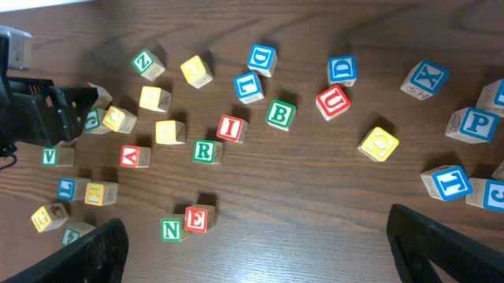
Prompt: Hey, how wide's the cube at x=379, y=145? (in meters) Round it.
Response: 0.03 meters

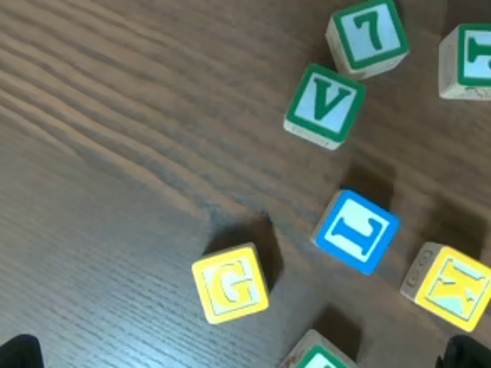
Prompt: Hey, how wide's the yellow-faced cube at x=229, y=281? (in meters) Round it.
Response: 0.03 meters

